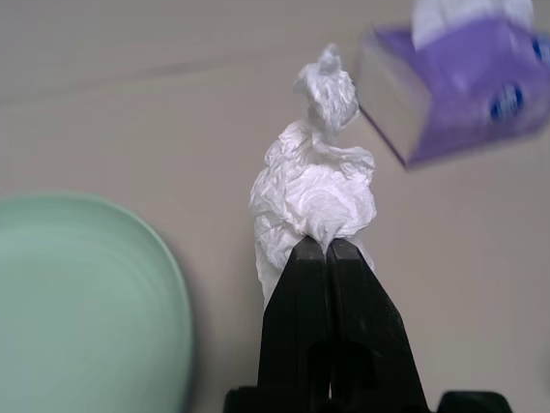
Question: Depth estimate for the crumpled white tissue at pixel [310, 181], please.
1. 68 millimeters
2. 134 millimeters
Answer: 2. 134 millimeters

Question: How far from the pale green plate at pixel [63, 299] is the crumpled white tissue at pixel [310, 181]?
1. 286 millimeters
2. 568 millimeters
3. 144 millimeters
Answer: 3. 144 millimeters

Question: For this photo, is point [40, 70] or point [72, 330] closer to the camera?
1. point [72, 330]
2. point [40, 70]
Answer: 1. point [72, 330]

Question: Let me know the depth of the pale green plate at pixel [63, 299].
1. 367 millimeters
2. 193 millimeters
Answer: 2. 193 millimeters

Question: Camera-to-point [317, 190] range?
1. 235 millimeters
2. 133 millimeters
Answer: 2. 133 millimeters

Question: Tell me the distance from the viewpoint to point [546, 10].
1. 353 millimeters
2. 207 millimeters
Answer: 1. 353 millimeters

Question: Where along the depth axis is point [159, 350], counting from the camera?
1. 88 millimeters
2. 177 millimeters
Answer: 2. 177 millimeters

